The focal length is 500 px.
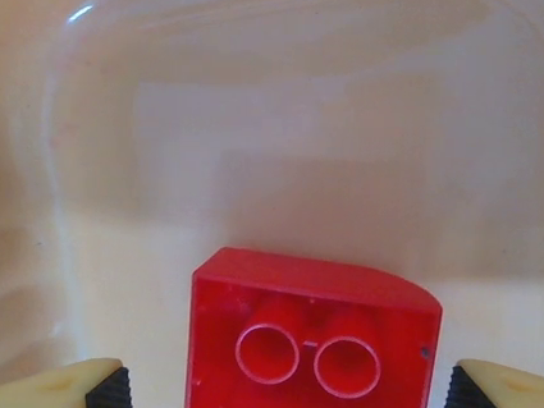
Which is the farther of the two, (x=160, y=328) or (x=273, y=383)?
(x=160, y=328)

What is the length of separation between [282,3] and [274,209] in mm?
45

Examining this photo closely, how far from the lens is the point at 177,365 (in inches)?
5.10

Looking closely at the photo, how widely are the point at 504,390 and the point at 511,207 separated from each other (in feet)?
0.14

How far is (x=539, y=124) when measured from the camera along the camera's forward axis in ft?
0.33

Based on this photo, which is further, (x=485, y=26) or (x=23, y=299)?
(x=23, y=299)

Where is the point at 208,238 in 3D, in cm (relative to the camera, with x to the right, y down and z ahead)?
(-1.5, 0.8, 12.1)

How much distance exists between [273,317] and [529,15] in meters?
0.08

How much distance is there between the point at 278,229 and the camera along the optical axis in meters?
0.12

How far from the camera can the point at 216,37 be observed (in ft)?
0.36

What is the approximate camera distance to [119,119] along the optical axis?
0.12 metres

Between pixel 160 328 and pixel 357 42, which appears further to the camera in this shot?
pixel 160 328

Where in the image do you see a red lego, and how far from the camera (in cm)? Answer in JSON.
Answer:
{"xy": [314, 345], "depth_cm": 9.7}

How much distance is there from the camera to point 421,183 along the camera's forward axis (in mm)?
108

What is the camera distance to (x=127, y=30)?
113 mm

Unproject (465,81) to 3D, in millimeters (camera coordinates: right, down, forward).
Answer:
(40, -25, 102)

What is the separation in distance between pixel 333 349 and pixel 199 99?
0.06 meters

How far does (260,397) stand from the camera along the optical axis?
0.334ft
